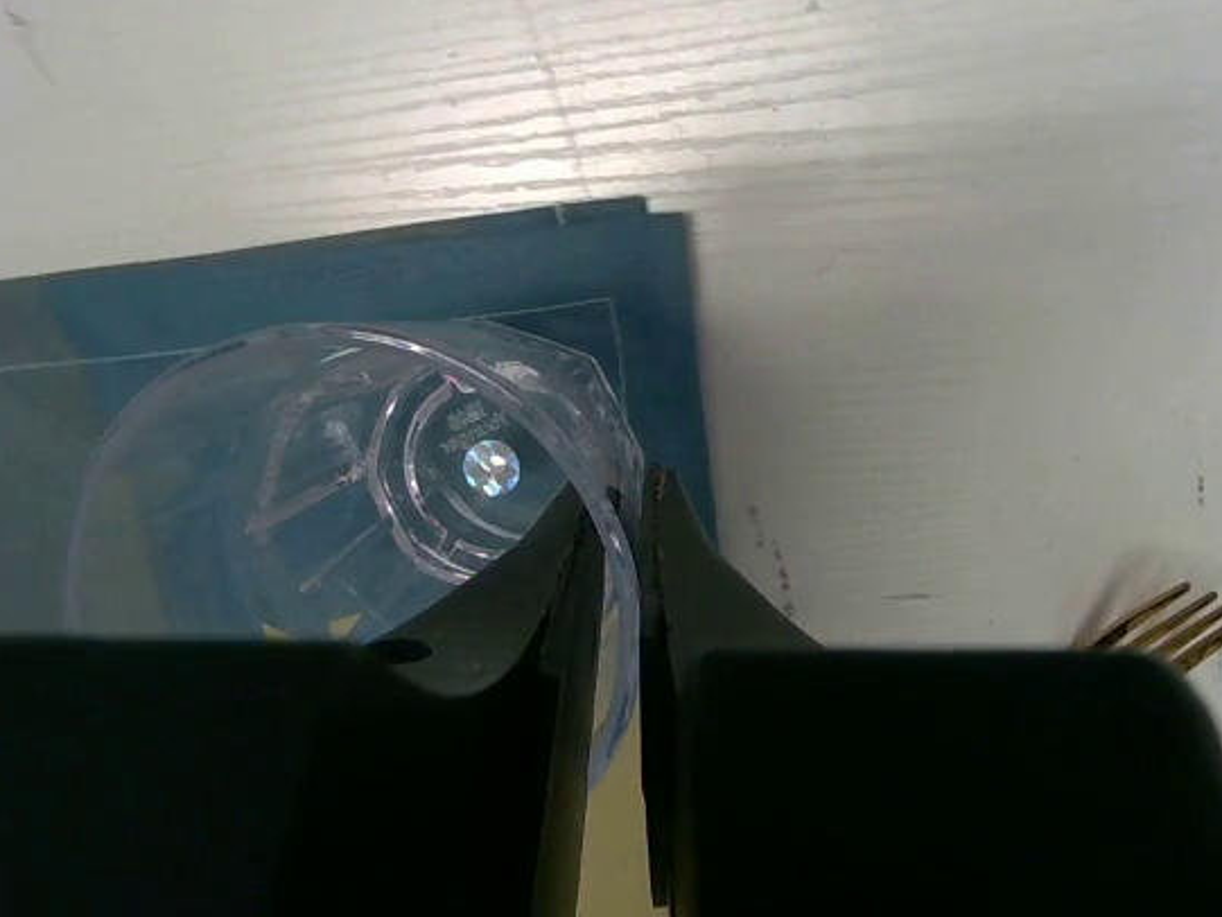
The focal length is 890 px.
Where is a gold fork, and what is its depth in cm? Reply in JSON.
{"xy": [1184, 635], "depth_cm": 22.5}
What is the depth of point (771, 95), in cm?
20.7
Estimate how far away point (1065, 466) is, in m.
0.220
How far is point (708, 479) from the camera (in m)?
0.225
